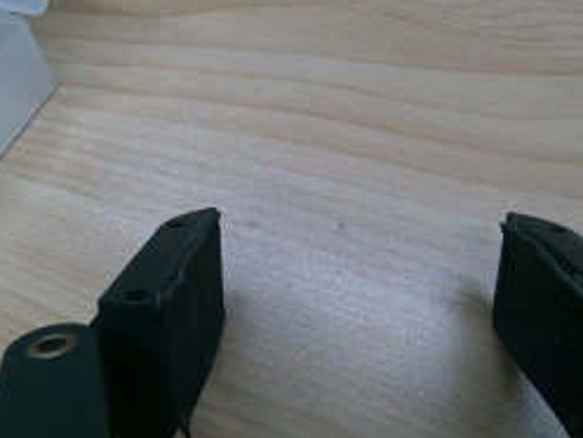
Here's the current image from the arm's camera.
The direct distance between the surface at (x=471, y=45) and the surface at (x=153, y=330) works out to 4.9 in.
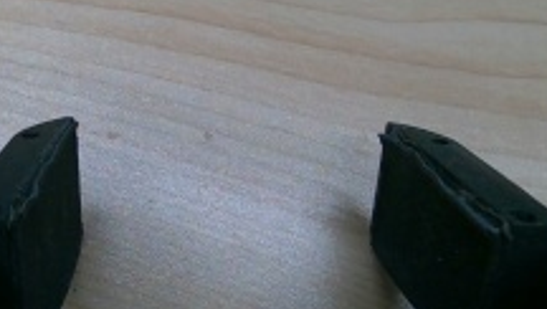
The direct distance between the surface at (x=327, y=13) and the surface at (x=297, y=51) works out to 0.6 in.
